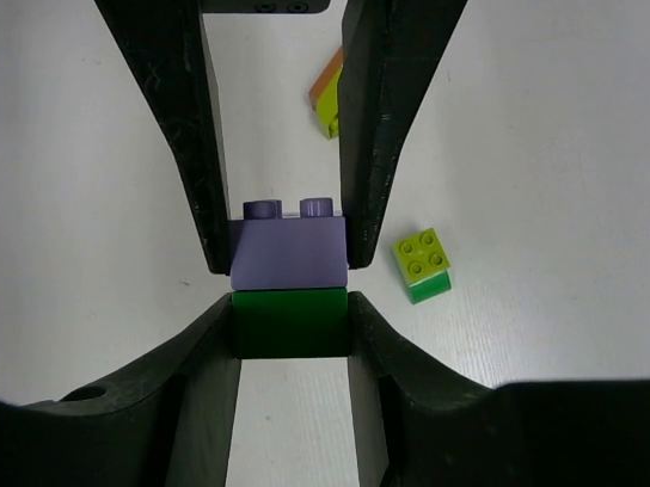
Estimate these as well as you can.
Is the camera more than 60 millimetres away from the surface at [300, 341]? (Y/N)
Y.
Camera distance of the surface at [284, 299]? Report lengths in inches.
Approx. 5.0 inches.
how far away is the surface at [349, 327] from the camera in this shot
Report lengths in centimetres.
Approx. 12.8 centimetres.
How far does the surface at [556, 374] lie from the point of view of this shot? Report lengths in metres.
Approx. 0.361 metres.
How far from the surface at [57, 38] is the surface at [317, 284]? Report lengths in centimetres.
Approx. 44.4 centimetres.
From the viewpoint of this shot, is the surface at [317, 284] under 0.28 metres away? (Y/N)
Y.
